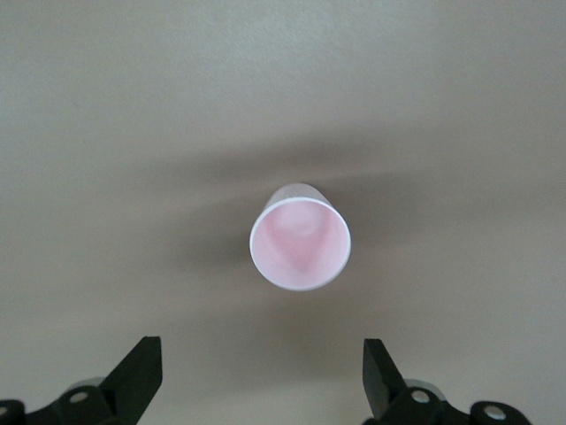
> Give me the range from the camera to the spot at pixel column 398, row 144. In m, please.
0.314
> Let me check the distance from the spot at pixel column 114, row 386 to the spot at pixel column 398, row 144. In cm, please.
28.4
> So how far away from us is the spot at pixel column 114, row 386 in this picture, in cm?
11.4
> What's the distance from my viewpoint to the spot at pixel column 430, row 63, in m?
0.290
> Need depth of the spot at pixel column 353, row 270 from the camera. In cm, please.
35.9
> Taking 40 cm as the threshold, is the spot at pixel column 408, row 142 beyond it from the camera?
no
